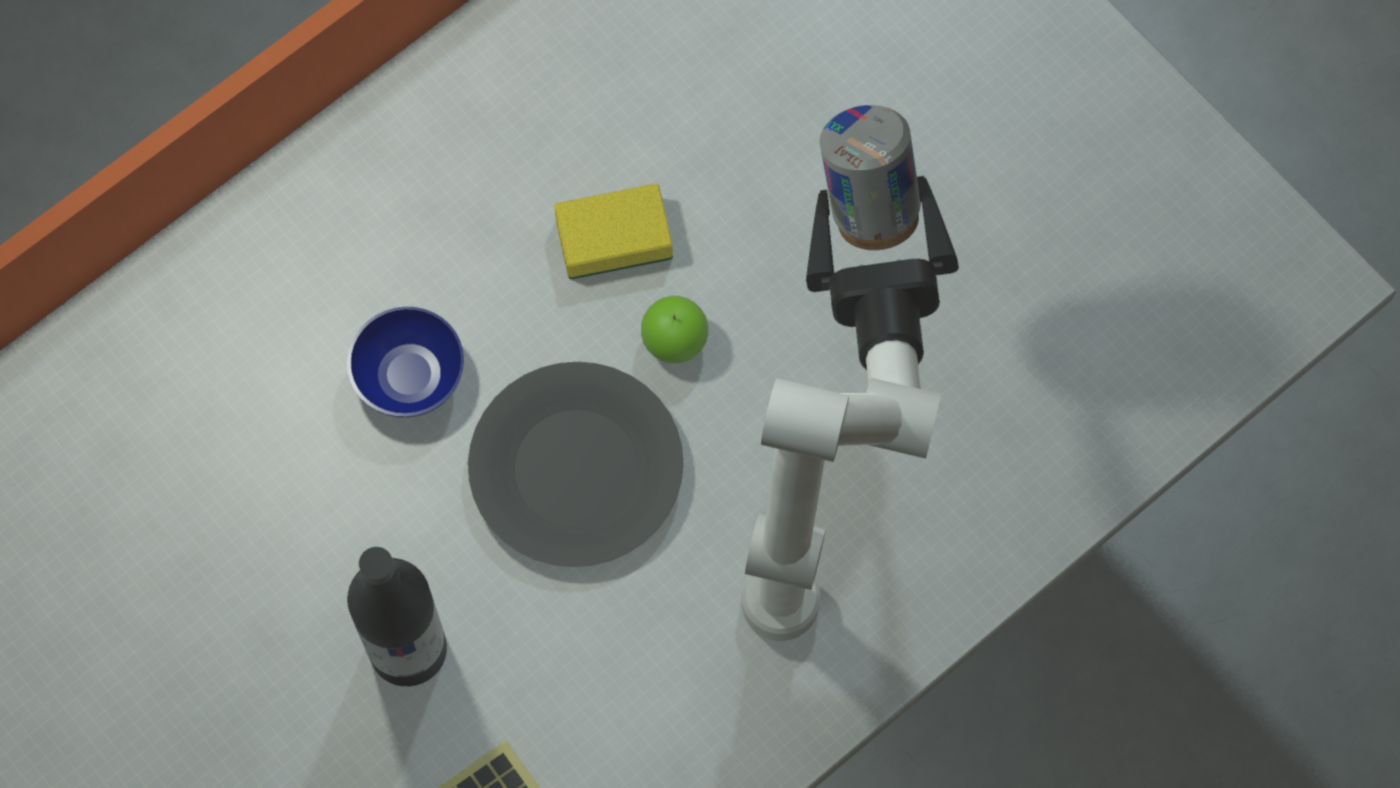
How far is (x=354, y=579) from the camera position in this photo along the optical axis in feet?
8.846

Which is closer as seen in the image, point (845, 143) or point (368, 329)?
point (845, 143)

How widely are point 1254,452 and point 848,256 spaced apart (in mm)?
835

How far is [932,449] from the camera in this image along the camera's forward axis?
2.942m

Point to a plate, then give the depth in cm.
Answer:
[575,464], 293.3 cm

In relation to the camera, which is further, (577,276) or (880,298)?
(577,276)

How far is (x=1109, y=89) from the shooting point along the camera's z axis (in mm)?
3070

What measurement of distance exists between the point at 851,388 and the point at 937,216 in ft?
1.028

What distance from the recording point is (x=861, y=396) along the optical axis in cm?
251.7

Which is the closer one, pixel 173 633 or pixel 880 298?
pixel 880 298

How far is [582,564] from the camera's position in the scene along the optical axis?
2.882m

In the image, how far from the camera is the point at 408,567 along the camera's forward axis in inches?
105.91

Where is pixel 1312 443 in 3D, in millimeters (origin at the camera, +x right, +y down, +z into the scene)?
(746, 60, 3627)

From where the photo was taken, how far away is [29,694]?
2.861 m

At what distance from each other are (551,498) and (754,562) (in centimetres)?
30.3

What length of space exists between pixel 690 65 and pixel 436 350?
405mm

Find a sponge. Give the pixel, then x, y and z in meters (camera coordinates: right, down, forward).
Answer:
(613,231), at (-0.086, -0.163, 2.976)

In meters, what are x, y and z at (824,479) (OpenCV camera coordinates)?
(0.123, 0.084, 2.932)

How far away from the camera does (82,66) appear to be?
3793 millimetres
